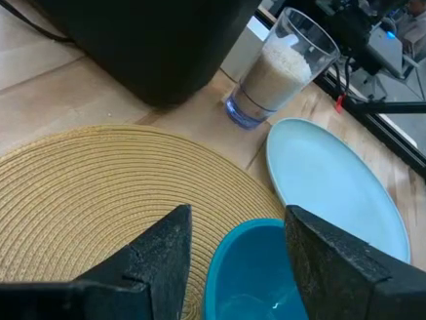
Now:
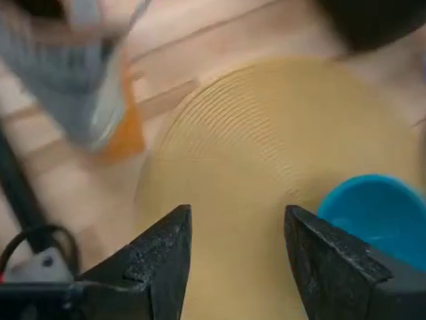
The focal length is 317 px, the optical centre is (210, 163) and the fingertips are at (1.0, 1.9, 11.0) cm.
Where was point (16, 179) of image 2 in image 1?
out of view
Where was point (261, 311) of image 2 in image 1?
out of view
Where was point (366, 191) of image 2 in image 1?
[246, 242]
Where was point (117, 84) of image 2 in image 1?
out of view
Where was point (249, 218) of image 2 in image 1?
out of view
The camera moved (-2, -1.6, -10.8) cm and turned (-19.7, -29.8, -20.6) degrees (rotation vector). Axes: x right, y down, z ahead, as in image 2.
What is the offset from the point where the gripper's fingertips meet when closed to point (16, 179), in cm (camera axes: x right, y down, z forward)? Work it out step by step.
In image 1: out of view, so can't triangulate
Estimated depth ~ 29.4 cm
Right of the camera ~ -18.2 cm
Down from the camera ~ 1.5 cm
Offset = (right, down, depth) - fingertips = (-18.2, 1.5, 29.4) - (1.0, 1.9, 11.0) = (-19.2, -0.4, 18.4) cm
Between the fingers? no
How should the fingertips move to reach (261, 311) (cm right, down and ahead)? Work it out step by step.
In image 1: out of view, so can't triangulate
Estimated depth ~ 33.2 cm
Right of the camera ~ 5.4 cm
Down from the camera ~ 15.7 cm
Offset = (right, down, depth) - fingertips = (5.4, 15.7, 33.2) - (1.0, 1.9, 11.0) = (4.4, 13.8, 22.2) cm
Between the fingers? no
